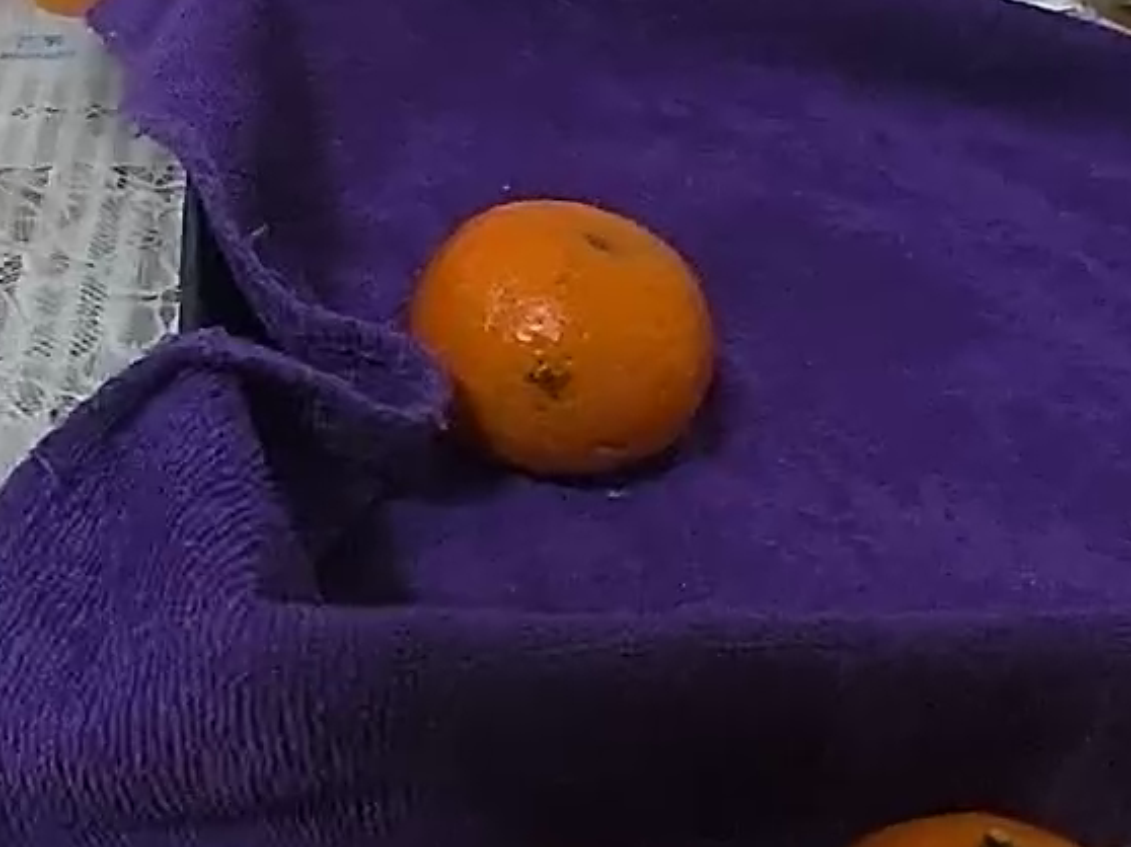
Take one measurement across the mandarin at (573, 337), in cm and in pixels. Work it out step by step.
Actual span ≈ 4.1 cm
Opposite edges: (497, 204), (644, 462)
Span in pixels = sqrt((644 - 497)^2 + (462 - 204)^2) = 297 px
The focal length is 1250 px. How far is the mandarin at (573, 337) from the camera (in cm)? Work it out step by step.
Distance = focal length * actual span / span in pixels = 1250 * 4.1 / 297 = 17.3 cm
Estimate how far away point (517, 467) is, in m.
0.169
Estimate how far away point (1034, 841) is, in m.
0.114
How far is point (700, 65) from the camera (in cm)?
26.9
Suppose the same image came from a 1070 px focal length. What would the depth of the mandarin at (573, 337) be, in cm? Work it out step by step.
Distance = focal length * actual span / span in pixels = 1070 * 4.1 / 297 = 14.8 cm
